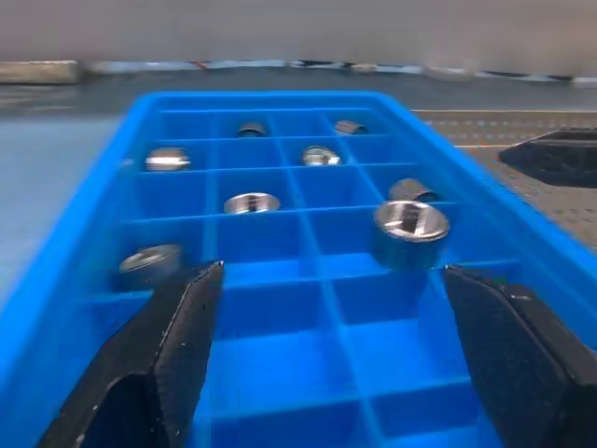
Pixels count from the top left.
Operator: What's the depth to the spot at pixel (493,315)? Tell me briefly.
Robot: Roughly 7.8 centimetres from the viewpoint.
Operator: Is it the case that the spot at pixel (358,189) lies farther from the camera than the spot at pixel (550,147)?
Robot: Yep.
Operator: The spot at pixel (554,385) or the spot at pixel (347,154): which one is farther away from the camera? Answer in a sentence.
Robot: The spot at pixel (347,154) is farther.
Operator: How far do you reckon the spot at pixel (358,189) is from the spot at pixel (347,154)? Tell me briefly.
Robot: Estimated: 3.7 centimetres.
